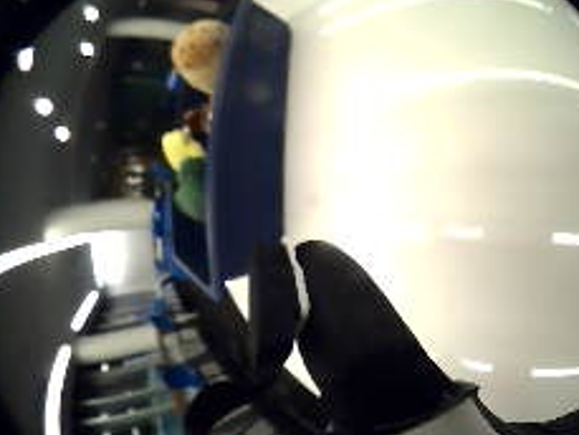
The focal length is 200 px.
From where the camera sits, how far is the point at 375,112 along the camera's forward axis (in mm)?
153

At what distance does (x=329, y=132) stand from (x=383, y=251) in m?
0.127

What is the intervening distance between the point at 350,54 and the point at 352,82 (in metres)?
0.037

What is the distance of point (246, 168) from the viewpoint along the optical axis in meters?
0.185

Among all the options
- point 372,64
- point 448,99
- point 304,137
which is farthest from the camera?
point 304,137

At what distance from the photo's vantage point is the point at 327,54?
0.180 meters

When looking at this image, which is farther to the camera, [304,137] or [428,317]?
[304,137]

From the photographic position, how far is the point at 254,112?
0.185 metres

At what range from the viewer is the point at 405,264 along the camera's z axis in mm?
145

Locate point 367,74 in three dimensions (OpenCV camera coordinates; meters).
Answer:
(0.074, -0.135, 0.151)

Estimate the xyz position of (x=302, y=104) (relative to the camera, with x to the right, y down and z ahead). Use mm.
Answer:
(15, -133, 212)

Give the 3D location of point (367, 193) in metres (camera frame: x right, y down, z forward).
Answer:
(0.070, -0.022, 0.167)

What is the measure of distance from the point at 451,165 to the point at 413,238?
6.4 centimetres

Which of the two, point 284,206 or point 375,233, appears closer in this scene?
point 375,233

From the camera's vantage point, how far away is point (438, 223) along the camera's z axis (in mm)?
125

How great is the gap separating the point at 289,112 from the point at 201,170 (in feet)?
0.441

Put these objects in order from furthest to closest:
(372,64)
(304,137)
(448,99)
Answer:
(304,137) > (372,64) > (448,99)

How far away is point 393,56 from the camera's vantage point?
5.13 inches

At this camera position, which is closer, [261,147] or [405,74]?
[405,74]

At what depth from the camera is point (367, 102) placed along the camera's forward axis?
15.6 centimetres

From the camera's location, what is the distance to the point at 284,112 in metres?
0.223

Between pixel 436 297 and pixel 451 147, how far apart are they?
116 mm

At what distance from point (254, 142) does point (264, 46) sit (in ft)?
0.413
